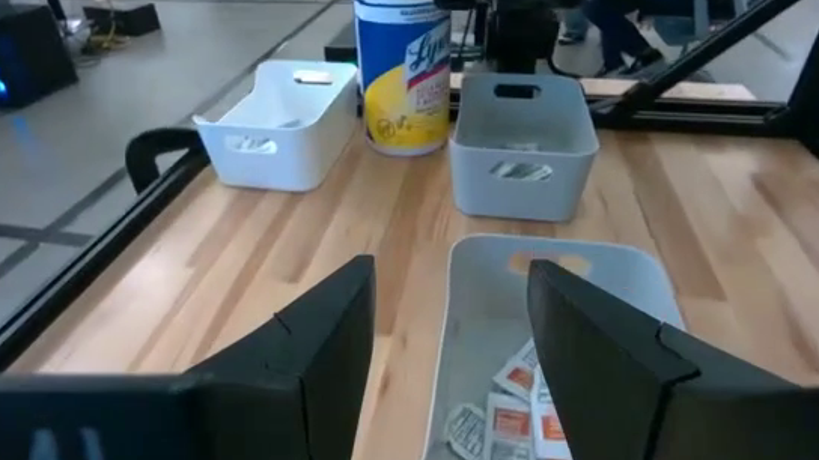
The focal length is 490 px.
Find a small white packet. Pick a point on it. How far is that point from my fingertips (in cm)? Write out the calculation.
Where the fingertips would meet: pixel (462, 286), depth ≈ 11.0 cm
Small white packet: pixel (506, 421), depth ≈ 30.7 cm
Forward = object depth - fingertip depth = 30.7 - 11.0 = 19.7 cm
Right of the fingertips ≈ 4.7 cm
Down from the fingertips ≈ 12.0 cm
Straight-line distance = sqrt(forward^2 + right^2 + down^2) = sqrt(19.7^2 + 4.7^2 + 12.0^2) = 23.5 cm
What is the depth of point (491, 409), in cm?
31.4
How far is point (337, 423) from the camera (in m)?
0.071
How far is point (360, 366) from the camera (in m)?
0.086
